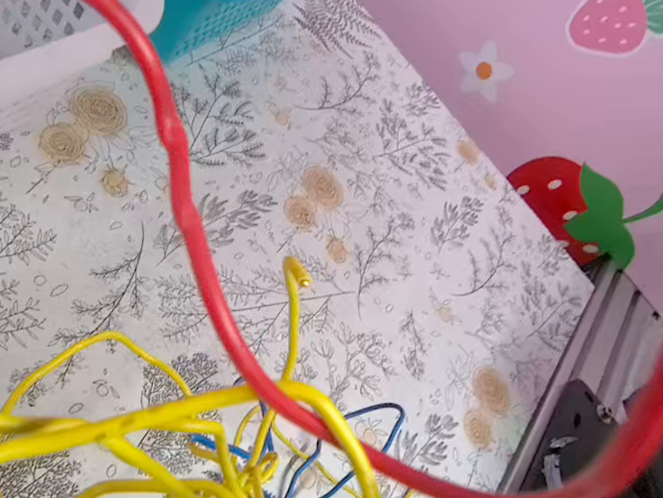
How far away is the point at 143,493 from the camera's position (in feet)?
0.94

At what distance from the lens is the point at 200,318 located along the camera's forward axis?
35.7 centimetres

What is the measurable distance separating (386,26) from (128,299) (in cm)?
52.0

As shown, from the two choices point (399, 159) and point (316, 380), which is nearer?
point (316, 380)

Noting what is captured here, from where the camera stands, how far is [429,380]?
445 mm

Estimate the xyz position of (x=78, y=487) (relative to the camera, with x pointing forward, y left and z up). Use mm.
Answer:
(273, 125, -109)

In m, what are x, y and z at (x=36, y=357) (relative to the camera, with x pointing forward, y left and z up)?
(0.289, 0.155, -0.053)

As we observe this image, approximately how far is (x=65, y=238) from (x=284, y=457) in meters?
0.18

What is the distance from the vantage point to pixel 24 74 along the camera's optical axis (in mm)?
240

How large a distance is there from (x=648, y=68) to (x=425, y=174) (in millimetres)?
240

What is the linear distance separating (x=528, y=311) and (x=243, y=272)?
0.29 metres

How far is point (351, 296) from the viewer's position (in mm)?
441

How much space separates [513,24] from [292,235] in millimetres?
377

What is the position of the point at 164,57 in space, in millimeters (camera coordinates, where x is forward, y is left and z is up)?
(424, 126, 131)

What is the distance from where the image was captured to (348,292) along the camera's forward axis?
1.442 feet

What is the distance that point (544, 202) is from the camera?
71.6 cm

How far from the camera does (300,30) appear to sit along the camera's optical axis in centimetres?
57.1

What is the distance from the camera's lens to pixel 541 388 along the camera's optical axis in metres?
0.52

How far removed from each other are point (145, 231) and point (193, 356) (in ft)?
0.27
